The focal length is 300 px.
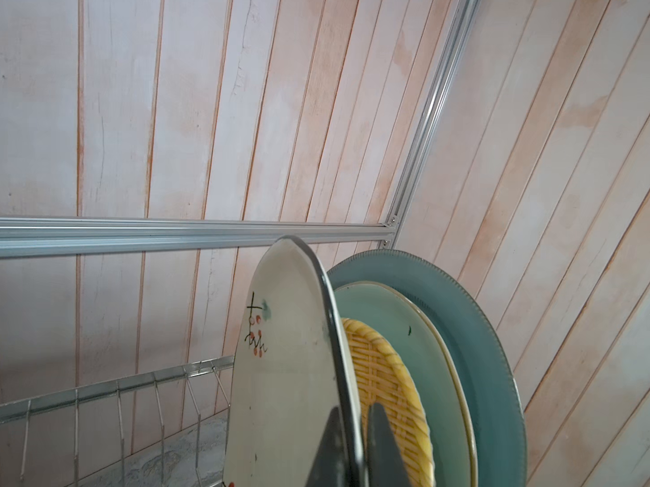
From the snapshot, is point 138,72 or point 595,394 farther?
point 595,394

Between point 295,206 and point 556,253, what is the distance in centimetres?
54.0

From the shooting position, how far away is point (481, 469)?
162 millimetres

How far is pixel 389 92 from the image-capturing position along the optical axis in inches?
25.08

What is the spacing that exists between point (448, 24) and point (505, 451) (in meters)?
0.79

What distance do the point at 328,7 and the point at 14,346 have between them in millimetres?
603

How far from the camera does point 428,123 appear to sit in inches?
28.52

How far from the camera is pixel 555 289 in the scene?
0.57m

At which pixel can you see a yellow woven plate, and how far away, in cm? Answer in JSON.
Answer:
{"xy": [382, 376], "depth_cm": 19.2}

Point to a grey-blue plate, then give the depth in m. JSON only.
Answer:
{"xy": [484, 343], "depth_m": 0.175}

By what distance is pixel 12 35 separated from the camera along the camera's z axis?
30.9 centimetres

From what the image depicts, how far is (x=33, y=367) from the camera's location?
412mm

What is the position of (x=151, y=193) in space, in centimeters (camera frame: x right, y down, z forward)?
(-22.7, -6.1, 42.9)

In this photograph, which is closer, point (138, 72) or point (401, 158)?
point (138, 72)

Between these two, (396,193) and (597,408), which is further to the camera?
(396,193)

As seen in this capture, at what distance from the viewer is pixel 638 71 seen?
1.573 feet

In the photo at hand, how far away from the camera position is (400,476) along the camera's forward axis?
0.208ft

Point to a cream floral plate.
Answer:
(281, 368)

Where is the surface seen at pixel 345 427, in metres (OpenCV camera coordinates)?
(0.006, 0.044, 0.075)

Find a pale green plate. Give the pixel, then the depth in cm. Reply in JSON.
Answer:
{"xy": [419, 343], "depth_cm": 18.8}

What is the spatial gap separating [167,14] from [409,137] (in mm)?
536
